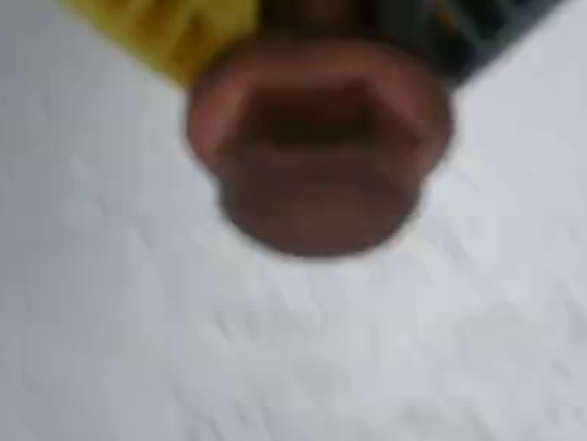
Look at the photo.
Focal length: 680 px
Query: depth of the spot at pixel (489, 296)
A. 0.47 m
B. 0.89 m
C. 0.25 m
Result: C.
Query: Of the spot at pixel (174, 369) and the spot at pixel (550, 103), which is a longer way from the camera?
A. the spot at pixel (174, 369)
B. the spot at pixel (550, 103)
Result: A.
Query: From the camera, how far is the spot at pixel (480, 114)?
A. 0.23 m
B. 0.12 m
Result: A.
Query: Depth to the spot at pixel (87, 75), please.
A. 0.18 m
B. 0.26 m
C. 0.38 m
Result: B.
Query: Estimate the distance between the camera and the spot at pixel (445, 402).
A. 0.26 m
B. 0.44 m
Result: A.
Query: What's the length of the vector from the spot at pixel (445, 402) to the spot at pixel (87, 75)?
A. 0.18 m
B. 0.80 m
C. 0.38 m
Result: A.
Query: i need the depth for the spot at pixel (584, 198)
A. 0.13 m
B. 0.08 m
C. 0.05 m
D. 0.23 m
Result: D.
